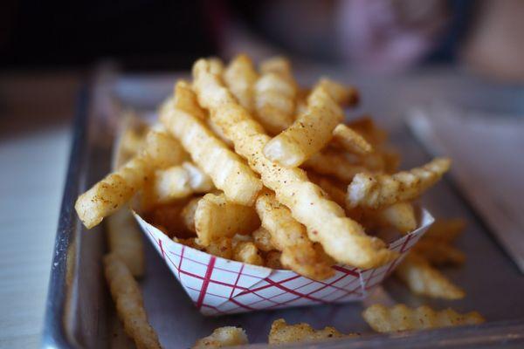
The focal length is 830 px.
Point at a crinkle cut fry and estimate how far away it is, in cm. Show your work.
Position in the image: (289, 180)
Edge pixels: (193, 68), (371, 267)
Apparent size = √((371 - 193)² + (267 - 68)²) = 267 px
True size ≈ 10.1 cm
Depth = focal length · true size / apparent size = 830 · 10.1 / 267 = 31.4 cm
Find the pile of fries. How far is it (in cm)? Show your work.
Position in the image: (266, 173)
Edge pixels: (127, 149), (434, 183)
Apparent size = √((434 - 127)² + (183 - 149)²) = 309 px
True size ≈ 12.8 cm
Depth = focal length · true size / apparent size = 830 · 12.8 / 309 = 34.4 cm
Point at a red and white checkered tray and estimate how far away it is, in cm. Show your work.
Position in the image: (267, 283)
Edge pixels: (178, 277), (390, 272)
Apparent size = √((390 - 178)² + (277 - 272)²) = 212 px
True size ≈ 8.7 cm
Depth = focal length · true size / apparent size = 830 · 8.7 / 212 = 34.1 cm
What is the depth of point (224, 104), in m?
0.347
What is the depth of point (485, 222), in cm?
44.0
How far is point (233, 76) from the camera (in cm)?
37.8
